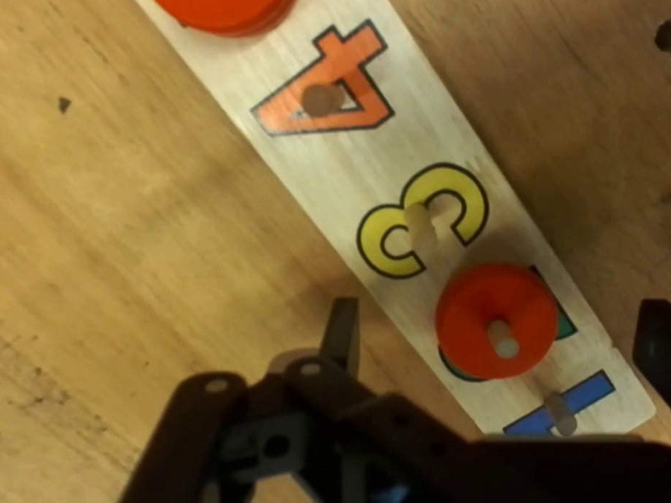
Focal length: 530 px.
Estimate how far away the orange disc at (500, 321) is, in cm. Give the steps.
Actual span ≈ 3.7 cm
Edges: (436, 321), (557, 321)
Span in the image = 557 - 436 = 121 px
Depth = focal length · actual span / span in the image = 530 · 3.7 / 121 = 16.2 cm
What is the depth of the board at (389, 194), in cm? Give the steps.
Actual span ≈ 5.7 cm
Edges: (331, 242), (472, 129)
Span in the image = √((472 - 331)² + (242 - 129)²) = 181 px
Depth = focal length · actual span / span in the image = 530 · 5.7 / 181 = 16.7 cm
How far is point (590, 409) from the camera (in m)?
0.192
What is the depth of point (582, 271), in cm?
17.8
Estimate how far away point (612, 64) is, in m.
0.158
